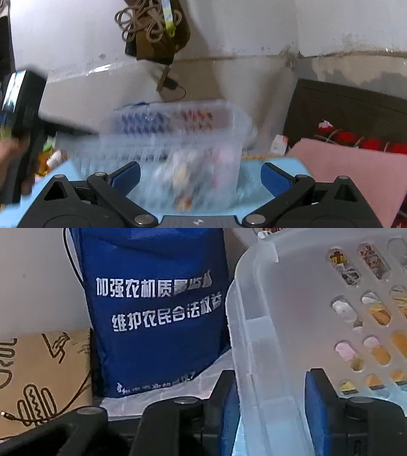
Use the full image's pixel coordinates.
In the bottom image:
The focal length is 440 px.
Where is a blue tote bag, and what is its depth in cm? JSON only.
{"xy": [158, 299], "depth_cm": 68.2}
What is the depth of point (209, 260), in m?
0.695
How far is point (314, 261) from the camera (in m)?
0.211
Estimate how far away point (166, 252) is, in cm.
66.2
